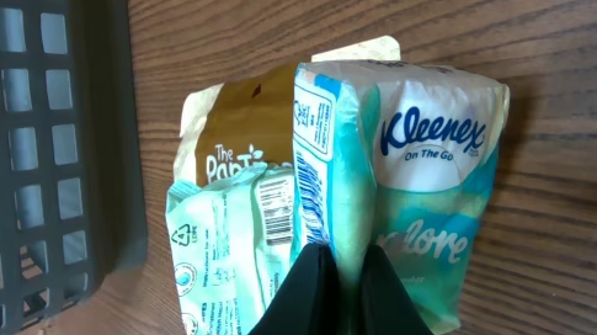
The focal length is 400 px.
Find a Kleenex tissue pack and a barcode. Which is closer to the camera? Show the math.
Kleenex tissue pack: pixel (400, 122), depth ≈ 8.0 cm
Barcode: pixel (273, 190), depth ≈ 15.4 cm
Comparison: 8.0 < 15.4
Closer to the camera: Kleenex tissue pack
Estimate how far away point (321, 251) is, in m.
0.085
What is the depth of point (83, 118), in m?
0.267
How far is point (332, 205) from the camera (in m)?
0.078
